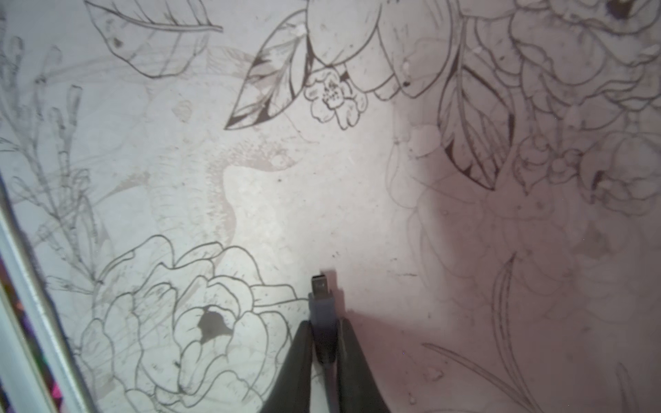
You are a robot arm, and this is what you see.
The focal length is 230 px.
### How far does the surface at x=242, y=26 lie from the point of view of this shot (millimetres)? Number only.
91

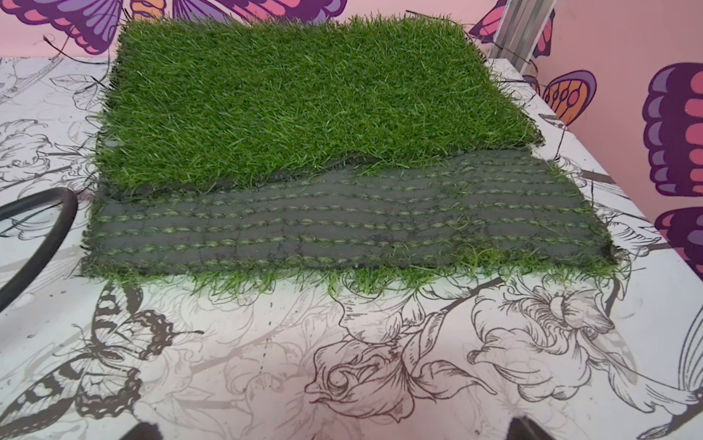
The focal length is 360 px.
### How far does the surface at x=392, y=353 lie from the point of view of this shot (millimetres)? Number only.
188

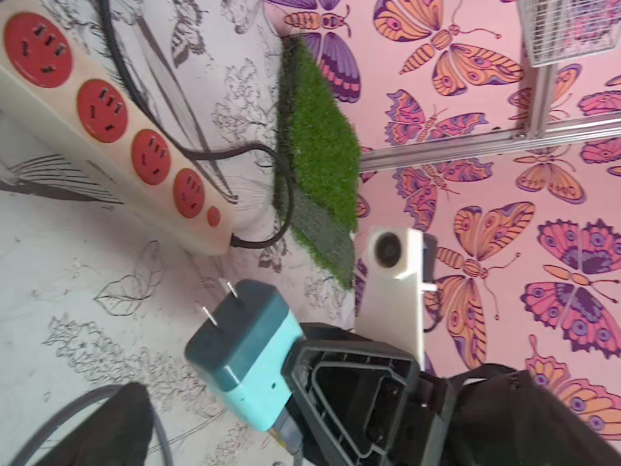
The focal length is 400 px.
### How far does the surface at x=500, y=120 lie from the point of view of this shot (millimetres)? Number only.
786

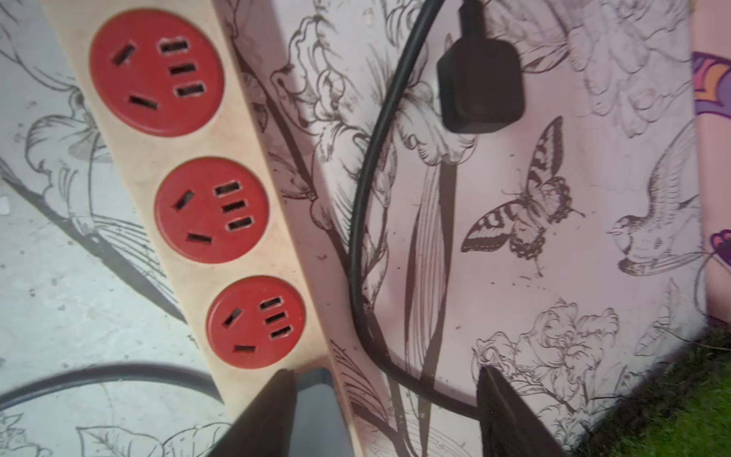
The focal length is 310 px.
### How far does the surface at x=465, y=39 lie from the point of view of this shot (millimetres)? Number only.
124

